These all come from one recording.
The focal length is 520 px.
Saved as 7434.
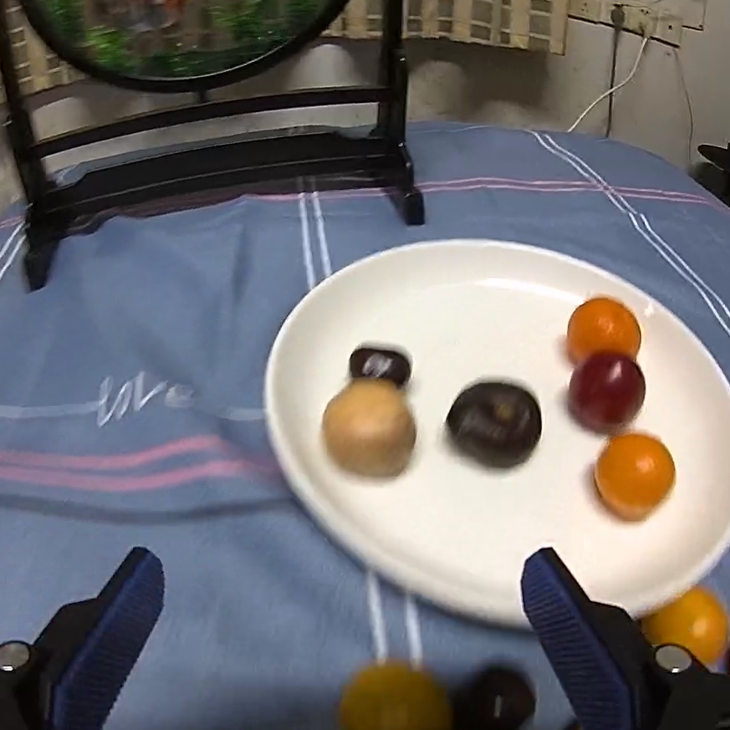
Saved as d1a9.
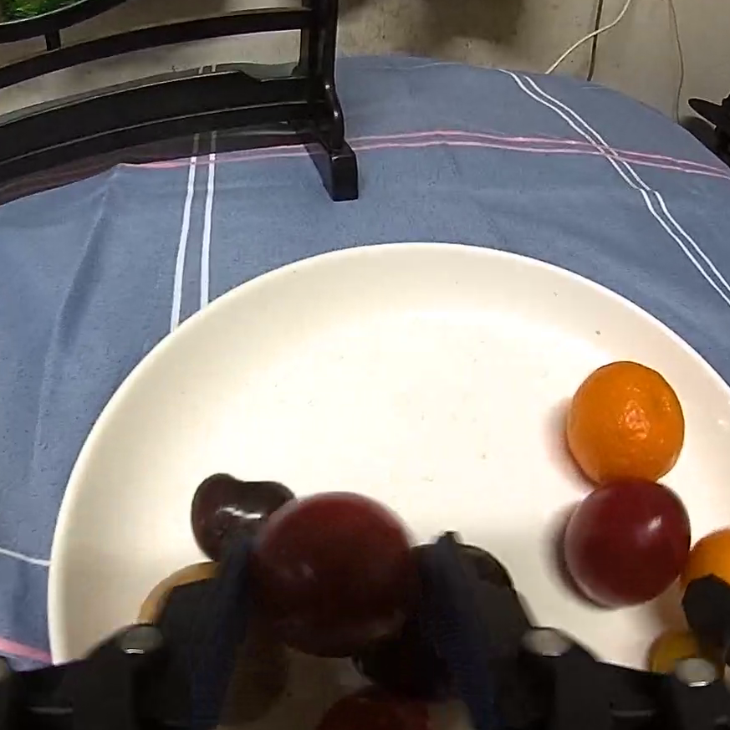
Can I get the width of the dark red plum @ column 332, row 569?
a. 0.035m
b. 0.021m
a
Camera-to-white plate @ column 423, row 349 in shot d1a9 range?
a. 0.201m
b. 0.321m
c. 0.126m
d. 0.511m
a
